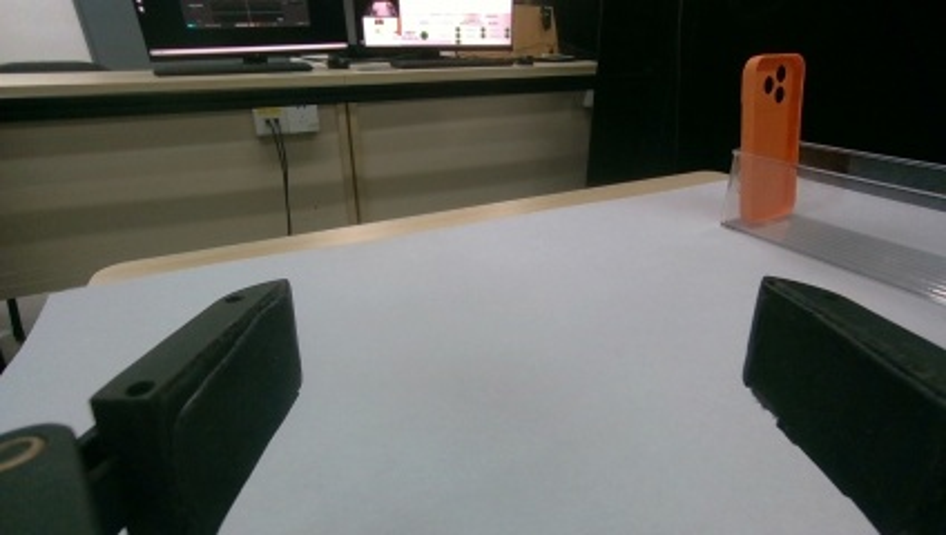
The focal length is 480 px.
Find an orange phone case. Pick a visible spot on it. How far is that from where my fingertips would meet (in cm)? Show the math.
Where the fingertips would meet: at (518, 295), depth ≈ 11.2 cm
Orange phone case: at (773, 72), depth ≈ 42.9 cm
Forward = object depth - fingertip depth = 42.9 - 11.2 = 31.7 cm
Right of the fingertips ≈ 25.9 cm
Down from the fingertips ≈ -18.1 cm
Distance = √(forward² + right² + down²) = √(31.7² + 25.9² + (-18.1)²) = 44.8 cm
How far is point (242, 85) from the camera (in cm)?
116.3
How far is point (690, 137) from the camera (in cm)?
139.0
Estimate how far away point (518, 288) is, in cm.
35.3
